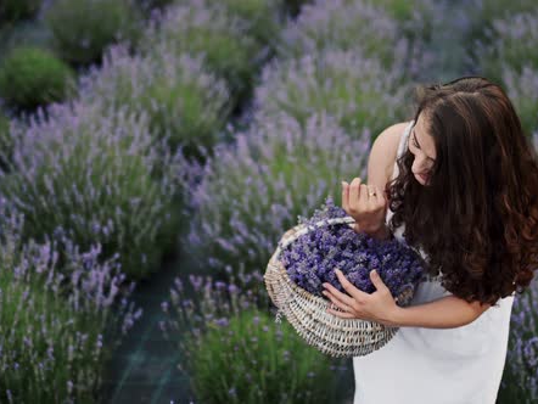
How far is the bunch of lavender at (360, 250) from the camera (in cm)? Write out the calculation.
Opposite edges: (300, 220), (417, 287)
True size ~ 36.5 cm
Size in pixels = sqrt((417 - 300)**2 + (287 - 220)**2) = 135 px
Focal length ~ 750 px
Distance from the camera = focal length * true size / size in pixels = 750 * 36.5 / 135 = 202.8 cm
